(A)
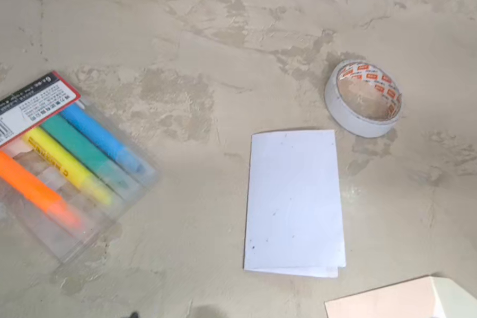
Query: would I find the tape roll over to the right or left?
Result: right
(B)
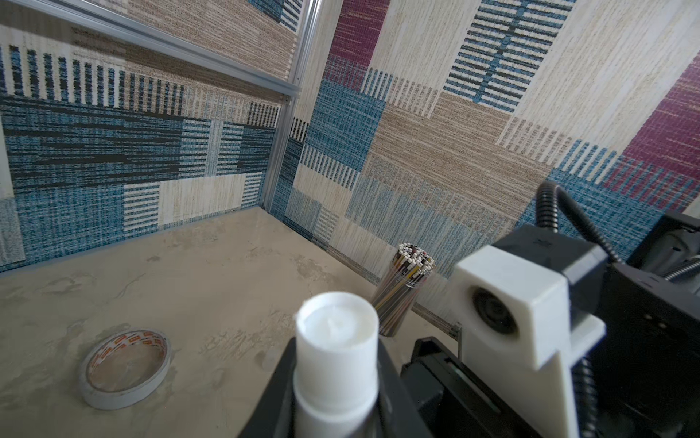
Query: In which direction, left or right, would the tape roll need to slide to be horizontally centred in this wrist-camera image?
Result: right
